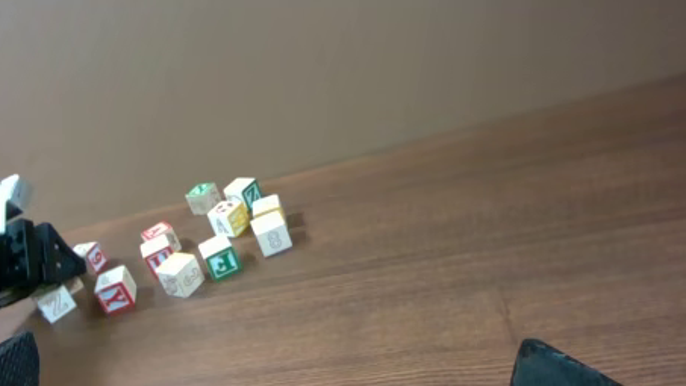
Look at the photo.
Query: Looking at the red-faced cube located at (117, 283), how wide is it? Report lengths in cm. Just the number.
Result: 3.7
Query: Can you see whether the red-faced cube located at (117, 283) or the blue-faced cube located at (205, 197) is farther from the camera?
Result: blue-faced cube
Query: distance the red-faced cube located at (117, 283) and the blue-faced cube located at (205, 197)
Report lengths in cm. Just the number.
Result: 16.6
